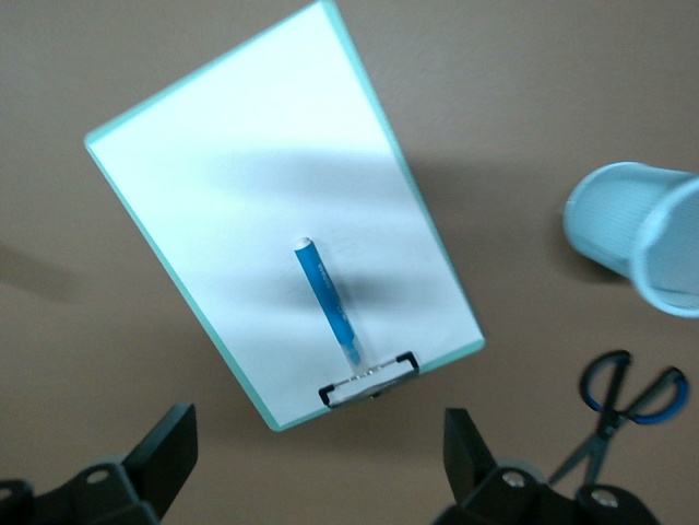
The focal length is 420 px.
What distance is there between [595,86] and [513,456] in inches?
13.44

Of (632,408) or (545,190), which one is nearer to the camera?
(545,190)

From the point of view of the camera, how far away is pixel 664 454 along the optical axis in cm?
41.3

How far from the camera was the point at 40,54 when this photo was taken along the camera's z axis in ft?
1.037

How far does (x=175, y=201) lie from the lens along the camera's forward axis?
34.6 cm

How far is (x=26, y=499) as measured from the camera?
0.335 ft

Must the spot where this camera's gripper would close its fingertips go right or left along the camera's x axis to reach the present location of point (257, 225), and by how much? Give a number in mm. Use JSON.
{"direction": "left", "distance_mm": 68}

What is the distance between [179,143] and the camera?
33.2 centimetres

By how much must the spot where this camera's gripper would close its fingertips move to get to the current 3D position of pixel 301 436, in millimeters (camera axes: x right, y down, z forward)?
(-39, 111, 253)

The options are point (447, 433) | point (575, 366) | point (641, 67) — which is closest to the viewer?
point (447, 433)

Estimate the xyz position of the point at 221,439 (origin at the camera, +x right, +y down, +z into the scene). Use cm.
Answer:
(-13.1, 17.4, 42.0)

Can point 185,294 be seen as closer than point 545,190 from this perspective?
No

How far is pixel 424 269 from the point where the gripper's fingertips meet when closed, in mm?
215

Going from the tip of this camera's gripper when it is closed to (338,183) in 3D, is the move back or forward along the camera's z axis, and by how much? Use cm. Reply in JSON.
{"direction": "forward", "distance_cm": 17.5}

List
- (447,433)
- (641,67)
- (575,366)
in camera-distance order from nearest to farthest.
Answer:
1. (447,433)
2. (641,67)
3. (575,366)

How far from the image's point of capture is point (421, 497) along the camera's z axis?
0.436 m

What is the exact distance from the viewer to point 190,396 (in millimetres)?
405

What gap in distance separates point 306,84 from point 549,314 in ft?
0.920

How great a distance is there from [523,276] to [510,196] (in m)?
0.071

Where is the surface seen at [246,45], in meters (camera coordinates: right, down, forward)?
(-0.078, -0.162, 0.310)

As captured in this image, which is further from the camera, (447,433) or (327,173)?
(327,173)

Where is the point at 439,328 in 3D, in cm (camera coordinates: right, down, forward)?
(7.7, 5.7, 37.5)

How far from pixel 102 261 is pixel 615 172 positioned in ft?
1.394

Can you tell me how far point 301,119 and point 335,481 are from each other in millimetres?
353

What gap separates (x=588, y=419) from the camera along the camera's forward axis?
40.3 centimetres

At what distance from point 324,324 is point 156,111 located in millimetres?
220

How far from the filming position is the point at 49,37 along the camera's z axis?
1.025ft
